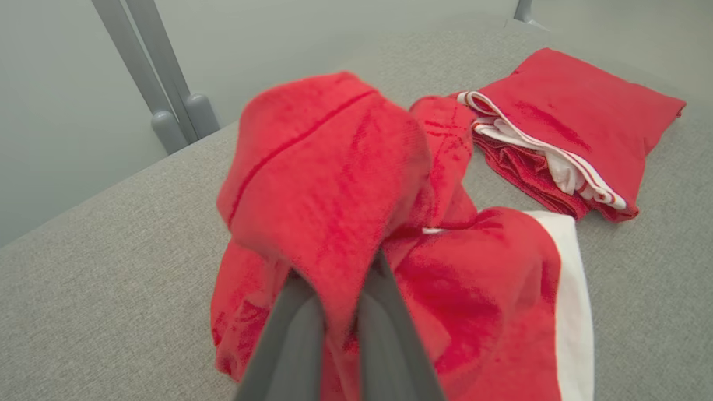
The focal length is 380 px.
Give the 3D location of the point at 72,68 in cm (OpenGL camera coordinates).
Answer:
(-39.4, 18.3, -48.8)

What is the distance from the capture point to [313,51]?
0.78 m

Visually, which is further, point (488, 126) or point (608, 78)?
point (608, 78)

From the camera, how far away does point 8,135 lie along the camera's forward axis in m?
0.47

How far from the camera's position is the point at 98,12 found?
47.4cm

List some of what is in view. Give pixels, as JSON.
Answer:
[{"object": "garment", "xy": [328, 181]}]

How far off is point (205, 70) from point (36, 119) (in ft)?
0.86

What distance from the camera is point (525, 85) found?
0.40 meters

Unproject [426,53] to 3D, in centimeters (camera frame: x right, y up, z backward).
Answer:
(9.1, 19.1, -49.8)

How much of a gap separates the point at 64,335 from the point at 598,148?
0.45 m

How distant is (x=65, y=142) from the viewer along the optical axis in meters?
0.54

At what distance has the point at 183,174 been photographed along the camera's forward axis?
1.177 ft

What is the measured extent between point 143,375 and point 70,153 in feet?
1.55

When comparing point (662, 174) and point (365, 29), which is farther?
point (365, 29)

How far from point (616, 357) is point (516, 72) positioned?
0.988 ft

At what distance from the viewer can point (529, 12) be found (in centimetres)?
123.0

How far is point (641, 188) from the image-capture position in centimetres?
35.5

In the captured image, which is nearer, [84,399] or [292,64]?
[84,399]
